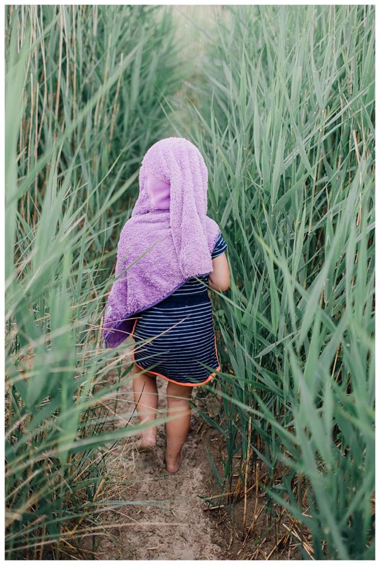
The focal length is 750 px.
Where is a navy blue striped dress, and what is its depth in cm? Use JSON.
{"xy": [180, 333], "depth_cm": 194.1}
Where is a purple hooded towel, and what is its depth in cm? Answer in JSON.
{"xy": [161, 235], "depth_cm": 192.2}
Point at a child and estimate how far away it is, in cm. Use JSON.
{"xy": [169, 288], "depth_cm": 192.7}
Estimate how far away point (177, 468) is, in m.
2.077
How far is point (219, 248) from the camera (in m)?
1.910
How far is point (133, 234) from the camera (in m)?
1.954
